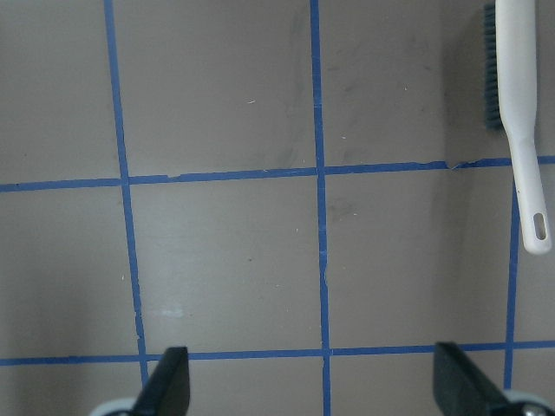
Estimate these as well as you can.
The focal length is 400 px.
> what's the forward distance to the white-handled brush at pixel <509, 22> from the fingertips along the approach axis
The white-handled brush at pixel <509, 22> is 10.8 in ahead.
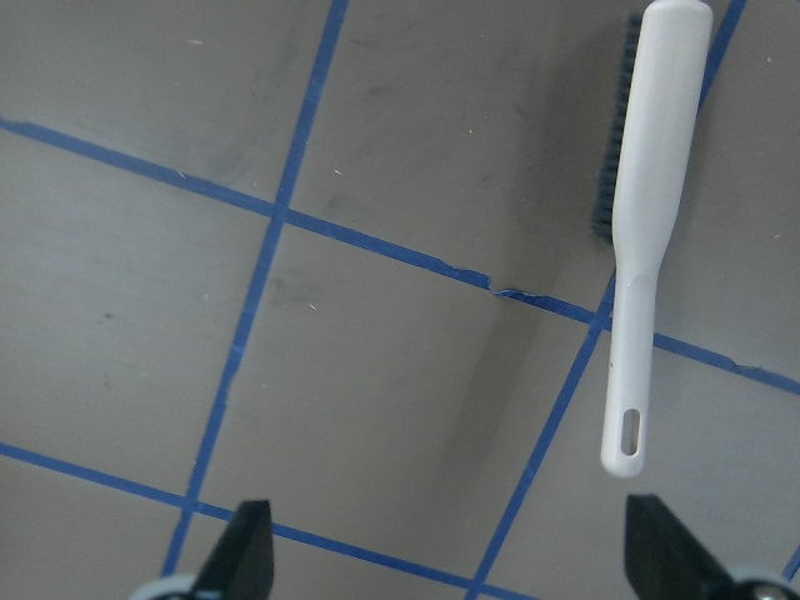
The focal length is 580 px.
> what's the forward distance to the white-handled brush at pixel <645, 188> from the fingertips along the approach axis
The white-handled brush at pixel <645, 188> is 7.5 in ahead.
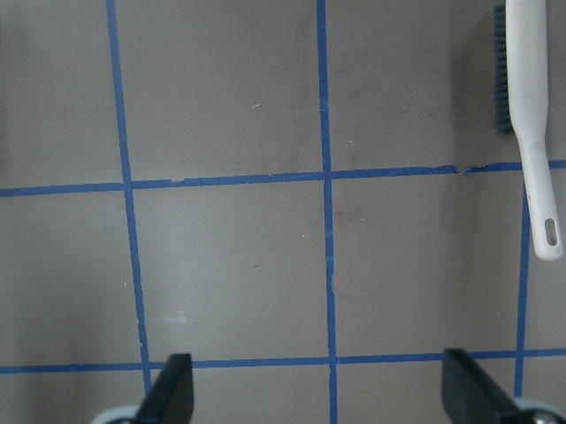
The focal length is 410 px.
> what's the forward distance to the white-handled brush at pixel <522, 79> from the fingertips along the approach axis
The white-handled brush at pixel <522, 79> is 11.0 in ahead.
